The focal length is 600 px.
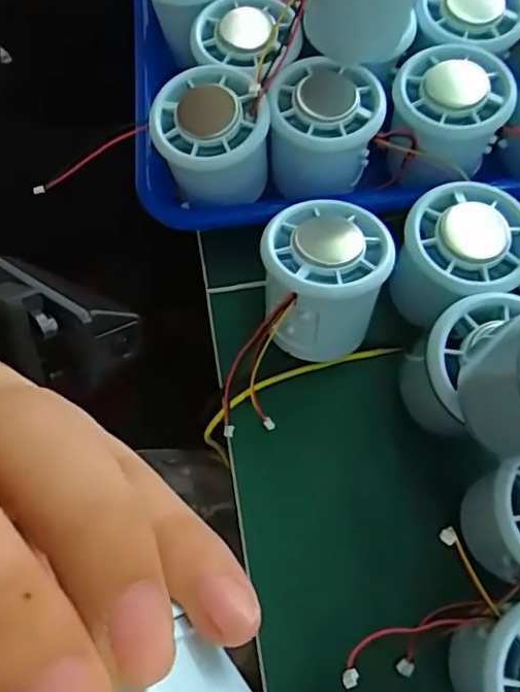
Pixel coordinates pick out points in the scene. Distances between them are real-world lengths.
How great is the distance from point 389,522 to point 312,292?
0.113m

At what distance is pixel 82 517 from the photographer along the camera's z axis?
0.282ft

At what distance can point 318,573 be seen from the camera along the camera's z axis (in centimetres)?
26.9

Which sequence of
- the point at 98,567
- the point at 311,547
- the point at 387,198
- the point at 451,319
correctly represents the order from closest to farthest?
the point at 98,567 < the point at 451,319 < the point at 311,547 < the point at 387,198

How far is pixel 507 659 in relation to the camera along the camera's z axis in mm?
207

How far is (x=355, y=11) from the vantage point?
27.5 centimetres

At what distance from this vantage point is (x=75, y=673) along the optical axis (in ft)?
0.256

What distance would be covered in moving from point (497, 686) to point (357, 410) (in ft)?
0.407

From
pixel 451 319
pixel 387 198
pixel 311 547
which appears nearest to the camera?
pixel 451 319

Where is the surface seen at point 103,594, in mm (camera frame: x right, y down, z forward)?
(-22, 35, 86)

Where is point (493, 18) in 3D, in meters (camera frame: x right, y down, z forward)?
(0.121, -0.169, 0.307)

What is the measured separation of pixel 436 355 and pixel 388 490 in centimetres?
7.7

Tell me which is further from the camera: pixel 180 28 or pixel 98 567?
pixel 180 28

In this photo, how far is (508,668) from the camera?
0.684 ft

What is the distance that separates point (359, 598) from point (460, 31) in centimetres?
28.0

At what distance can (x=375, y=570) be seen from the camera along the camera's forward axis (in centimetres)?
27.0

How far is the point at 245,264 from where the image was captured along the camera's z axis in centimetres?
31.1

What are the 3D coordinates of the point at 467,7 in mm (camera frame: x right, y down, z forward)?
(108, -175, 307)

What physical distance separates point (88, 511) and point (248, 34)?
28.8 centimetres

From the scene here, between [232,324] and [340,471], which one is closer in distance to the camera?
[340,471]

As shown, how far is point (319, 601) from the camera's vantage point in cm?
26.4

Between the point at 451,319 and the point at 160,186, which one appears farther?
the point at 160,186

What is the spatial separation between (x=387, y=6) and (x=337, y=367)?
0.170 metres
